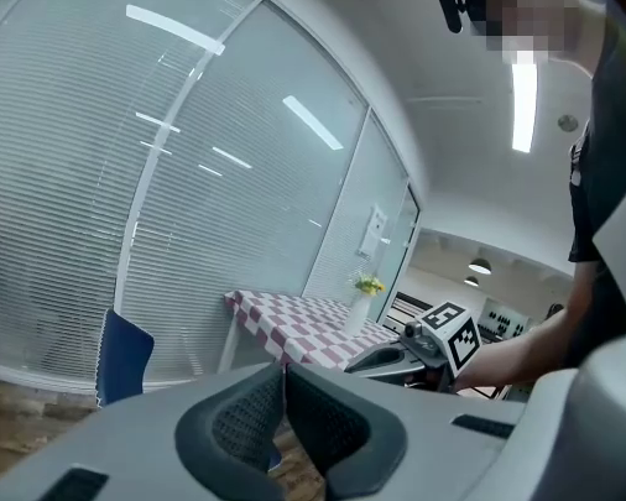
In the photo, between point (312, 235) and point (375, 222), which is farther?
point (375, 222)

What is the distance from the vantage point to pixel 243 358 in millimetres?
1154

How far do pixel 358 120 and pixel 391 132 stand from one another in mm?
573

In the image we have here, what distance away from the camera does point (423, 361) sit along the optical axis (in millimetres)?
204

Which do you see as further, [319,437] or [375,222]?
[375,222]

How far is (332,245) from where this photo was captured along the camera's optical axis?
1.497 m

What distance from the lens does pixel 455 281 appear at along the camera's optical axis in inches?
143.53

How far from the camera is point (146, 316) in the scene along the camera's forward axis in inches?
25.56

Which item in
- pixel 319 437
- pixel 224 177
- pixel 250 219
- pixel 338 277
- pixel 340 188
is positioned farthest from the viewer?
pixel 338 277

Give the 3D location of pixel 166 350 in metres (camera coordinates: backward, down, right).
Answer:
(-0.737, 0.540, -0.793)

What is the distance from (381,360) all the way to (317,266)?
3.837 feet

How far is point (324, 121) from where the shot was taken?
46.16 inches

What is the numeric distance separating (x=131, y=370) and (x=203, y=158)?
88.0 centimetres

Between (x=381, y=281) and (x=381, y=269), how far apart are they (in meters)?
0.232

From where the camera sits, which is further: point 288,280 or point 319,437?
point 288,280

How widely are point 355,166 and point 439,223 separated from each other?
85.97 inches

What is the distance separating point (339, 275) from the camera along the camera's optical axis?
1.668 metres

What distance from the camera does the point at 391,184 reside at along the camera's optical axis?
2.037 m

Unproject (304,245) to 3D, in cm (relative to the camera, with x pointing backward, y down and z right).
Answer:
(-129.0, -3.5, -5.5)

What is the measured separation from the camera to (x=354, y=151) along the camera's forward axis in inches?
56.95

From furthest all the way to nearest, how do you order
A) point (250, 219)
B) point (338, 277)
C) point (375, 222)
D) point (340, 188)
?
point (375, 222) > point (338, 277) > point (340, 188) > point (250, 219)

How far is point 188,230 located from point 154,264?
0.732 feet

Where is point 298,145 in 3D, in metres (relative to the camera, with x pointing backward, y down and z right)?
(-1.072, -0.643, -0.074)
